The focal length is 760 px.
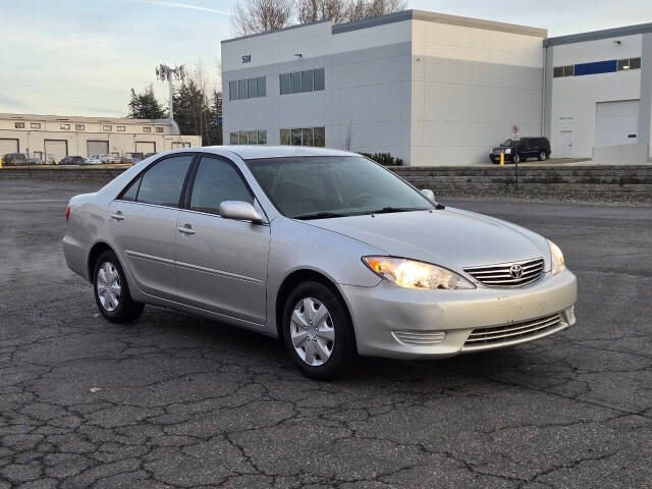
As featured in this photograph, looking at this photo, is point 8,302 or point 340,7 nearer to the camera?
point 8,302

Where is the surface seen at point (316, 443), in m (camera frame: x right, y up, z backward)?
(-0.05, -1.03, -3.91)

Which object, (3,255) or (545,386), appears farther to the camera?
(3,255)

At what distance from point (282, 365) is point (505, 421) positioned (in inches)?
71.5

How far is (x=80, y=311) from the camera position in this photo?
7.49 meters

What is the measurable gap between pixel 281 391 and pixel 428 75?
45.8m

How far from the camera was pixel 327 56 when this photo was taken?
173 feet

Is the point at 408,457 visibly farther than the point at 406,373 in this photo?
No

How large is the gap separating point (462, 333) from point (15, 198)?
27968 millimetres

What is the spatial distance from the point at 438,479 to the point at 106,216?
14.5 ft

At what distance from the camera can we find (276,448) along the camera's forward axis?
3.85m

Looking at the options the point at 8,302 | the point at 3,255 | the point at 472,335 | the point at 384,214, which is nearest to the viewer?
the point at 472,335

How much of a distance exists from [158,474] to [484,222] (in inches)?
118

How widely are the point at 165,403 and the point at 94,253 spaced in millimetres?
2845

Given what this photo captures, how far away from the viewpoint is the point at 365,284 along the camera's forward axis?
460 centimetres

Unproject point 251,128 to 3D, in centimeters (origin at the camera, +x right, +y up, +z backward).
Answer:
(-585, 904, -5925)

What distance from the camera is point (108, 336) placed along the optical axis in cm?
641

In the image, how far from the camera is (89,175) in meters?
43.5

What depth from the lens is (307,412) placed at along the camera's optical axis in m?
4.41

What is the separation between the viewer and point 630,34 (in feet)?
161

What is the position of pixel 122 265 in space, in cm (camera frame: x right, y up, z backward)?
(-177, -18, -661)

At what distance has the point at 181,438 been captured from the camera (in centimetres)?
402

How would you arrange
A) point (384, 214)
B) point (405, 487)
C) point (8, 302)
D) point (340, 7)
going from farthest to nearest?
point (340, 7) > point (8, 302) > point (384, 214) > point (405, 487)
